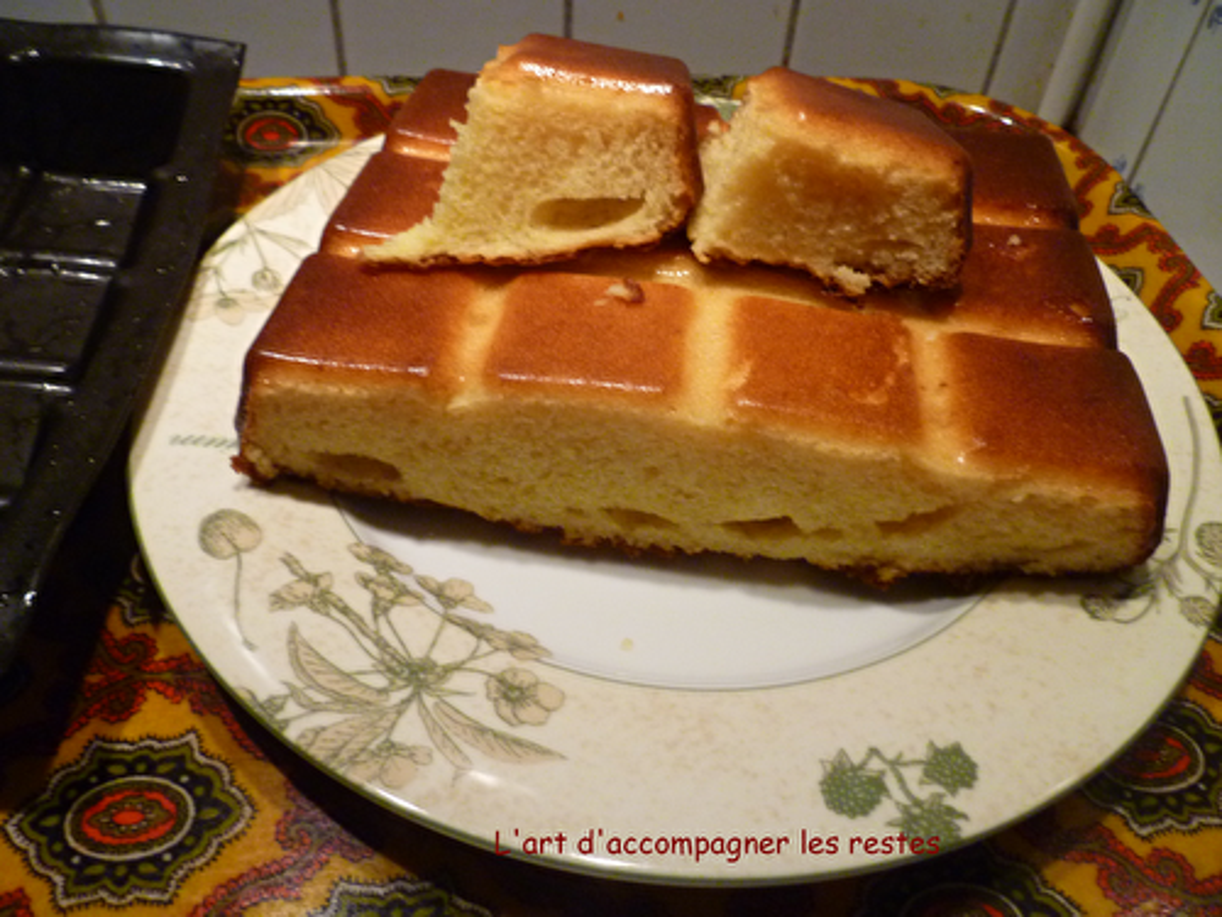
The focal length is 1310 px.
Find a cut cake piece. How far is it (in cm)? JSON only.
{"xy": [719, 402], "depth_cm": 27.8}
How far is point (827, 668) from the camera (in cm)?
27.7
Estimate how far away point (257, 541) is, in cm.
28.5
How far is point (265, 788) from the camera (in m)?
0.268
